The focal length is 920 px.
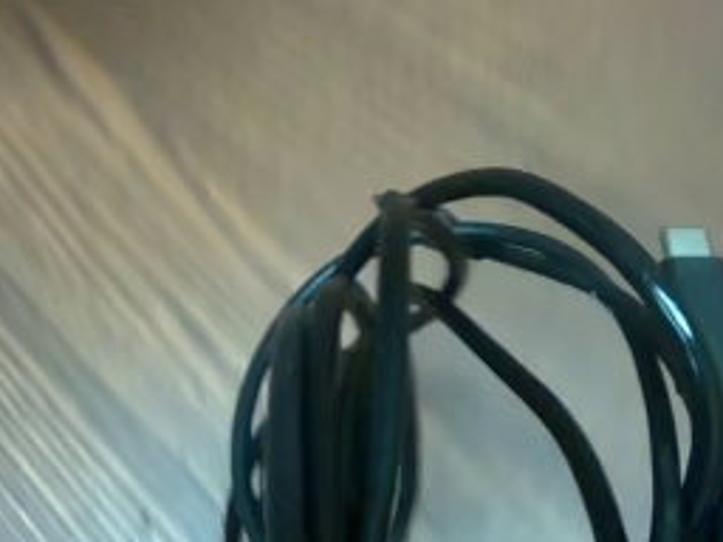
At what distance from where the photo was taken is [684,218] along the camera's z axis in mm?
322

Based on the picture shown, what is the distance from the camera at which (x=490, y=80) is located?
0.338 m

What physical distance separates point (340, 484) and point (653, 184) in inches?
10.13

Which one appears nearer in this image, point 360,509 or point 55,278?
point 360,509

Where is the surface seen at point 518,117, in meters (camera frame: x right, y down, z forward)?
(0.056, -0.055, 0.333)

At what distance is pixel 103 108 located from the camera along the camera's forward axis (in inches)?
12.72

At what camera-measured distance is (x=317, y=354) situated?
0.328 ft

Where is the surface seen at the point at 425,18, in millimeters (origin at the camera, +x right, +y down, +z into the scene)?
(23, -93, 346)

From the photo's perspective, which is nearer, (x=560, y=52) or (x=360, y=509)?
(x=360, y=509)

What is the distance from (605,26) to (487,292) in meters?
0.118

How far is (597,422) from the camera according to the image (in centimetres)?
29.3

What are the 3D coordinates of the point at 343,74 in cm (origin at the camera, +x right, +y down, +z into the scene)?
(-0.7, -7.0, 33.5)

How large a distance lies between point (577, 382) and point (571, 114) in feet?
0.327

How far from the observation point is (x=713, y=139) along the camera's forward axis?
334 millimetres

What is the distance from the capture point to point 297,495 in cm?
9.3

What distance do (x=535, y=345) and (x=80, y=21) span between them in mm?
200

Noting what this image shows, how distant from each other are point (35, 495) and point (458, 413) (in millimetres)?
133

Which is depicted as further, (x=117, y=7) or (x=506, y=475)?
(x=117, y=7)

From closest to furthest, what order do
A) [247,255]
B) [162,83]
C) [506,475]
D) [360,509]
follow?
[360,509] < [506,475] < [247,255] < [162,83]

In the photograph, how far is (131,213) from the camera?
1.014 ft

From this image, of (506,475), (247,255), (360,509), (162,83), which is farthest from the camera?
(162,83)

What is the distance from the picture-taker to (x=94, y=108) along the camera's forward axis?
32.3cm

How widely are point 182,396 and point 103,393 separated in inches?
0.98
